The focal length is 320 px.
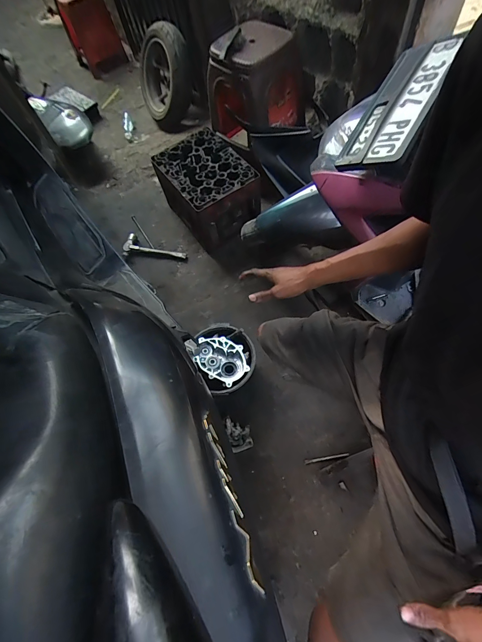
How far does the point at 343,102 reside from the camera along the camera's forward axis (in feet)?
4.111

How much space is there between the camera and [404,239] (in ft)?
1.465

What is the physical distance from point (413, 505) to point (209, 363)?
2.316 ft

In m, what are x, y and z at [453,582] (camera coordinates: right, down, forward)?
(0.278, 0.343, 0.413)

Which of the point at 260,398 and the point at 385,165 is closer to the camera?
the point at 385,165

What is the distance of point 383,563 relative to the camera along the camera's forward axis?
465 mm

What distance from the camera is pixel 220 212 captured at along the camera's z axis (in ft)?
4.202

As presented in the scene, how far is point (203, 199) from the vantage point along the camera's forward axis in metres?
1.207

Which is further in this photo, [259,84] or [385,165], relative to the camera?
[259,84]

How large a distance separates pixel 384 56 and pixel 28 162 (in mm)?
1081

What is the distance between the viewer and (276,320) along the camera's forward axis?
0.792 meters

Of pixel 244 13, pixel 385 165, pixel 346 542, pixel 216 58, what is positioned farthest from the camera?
pixel 244 13

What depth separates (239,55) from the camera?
1.098m

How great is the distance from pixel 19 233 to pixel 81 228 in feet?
0.631

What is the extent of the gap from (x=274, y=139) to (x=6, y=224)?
97.4cm

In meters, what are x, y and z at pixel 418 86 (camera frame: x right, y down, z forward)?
(0.313, -0.415, 0.558)

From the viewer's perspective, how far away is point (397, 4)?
84.9 cm

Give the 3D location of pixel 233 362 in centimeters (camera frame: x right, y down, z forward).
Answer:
(-2.7, 14.0, 107.8)

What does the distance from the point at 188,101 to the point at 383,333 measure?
1.962 metres

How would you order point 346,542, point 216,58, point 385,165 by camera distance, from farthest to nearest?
point 216,58 > point 346,542 > point 385,165

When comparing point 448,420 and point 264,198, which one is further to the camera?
point 264,198

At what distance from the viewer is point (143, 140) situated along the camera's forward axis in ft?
6.636

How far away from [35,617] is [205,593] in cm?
9.1
